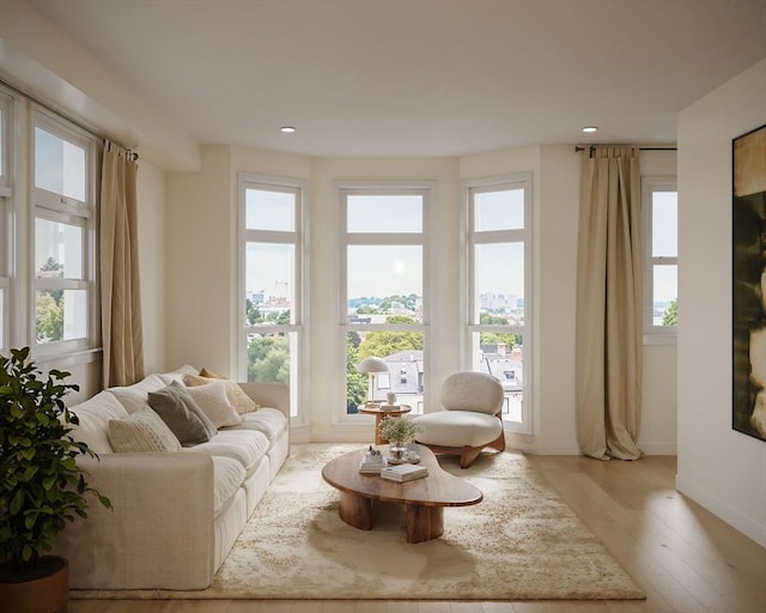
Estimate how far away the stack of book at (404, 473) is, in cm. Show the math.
Edges: (380, 477), (427, 469)
Physical size ≈ 28.3 cm
Size in the image = √((427 - 380)² + (477 - 469)²) = 48 px
Focal length ≈ 670 px
Depth = focal length · physical size / size in the image = 670 · 28.3 / 48 = 395.0 cm
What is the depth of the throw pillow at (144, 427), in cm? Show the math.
Edges: (108, 441), (178, 440)
Physical size ≈ 36.4 cm
Size in the image = √((178 - 108)² + (441 - 440)²) = 70 px
Depth = focal length · physical size / size in the image = 670 · 36.4 / 70 = 348.4 cm
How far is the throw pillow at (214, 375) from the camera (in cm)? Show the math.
Edges: (201, 369), (226, 379)
Physical size ≈ 22.6 cm
Size in the image = √((226 - 201)² + (379 - 369)²) = 27 px
Depth = focal length · physical size / size in the image = 670 · 22.6 / 27 = 560.8 cm
